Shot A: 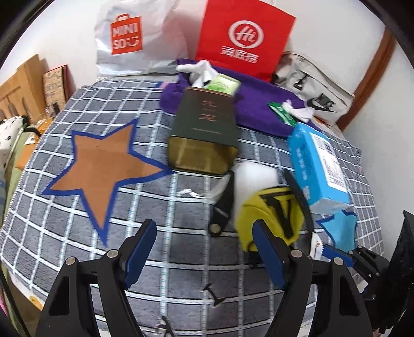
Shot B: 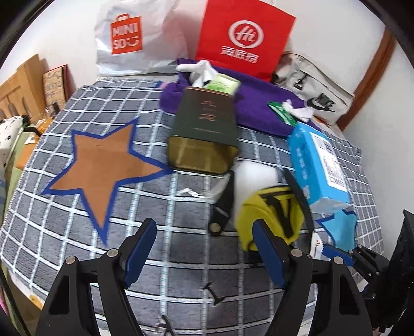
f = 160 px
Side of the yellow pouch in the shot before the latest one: right.
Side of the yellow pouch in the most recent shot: right.
